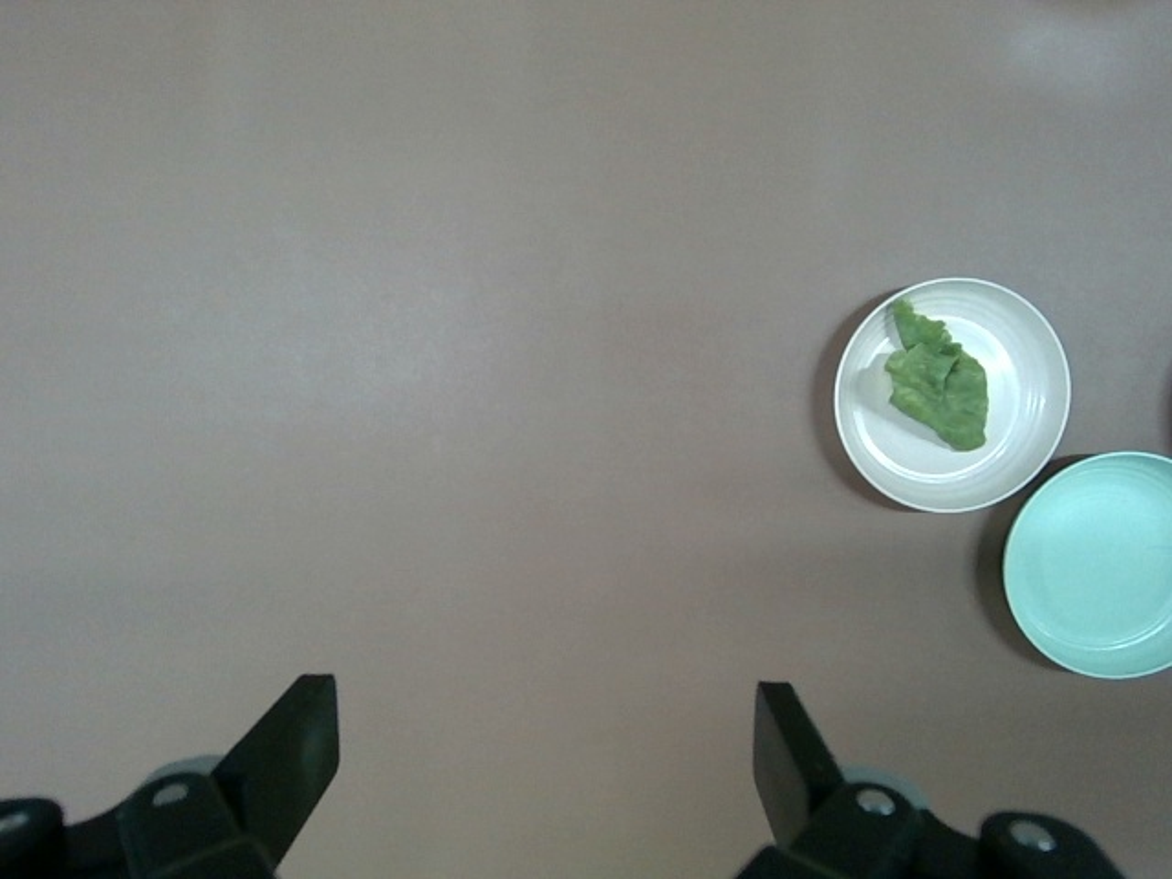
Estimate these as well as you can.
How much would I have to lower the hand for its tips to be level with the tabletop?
0.467 meters

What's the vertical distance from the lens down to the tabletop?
0.626 meters

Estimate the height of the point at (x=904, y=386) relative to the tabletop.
0.026 meters

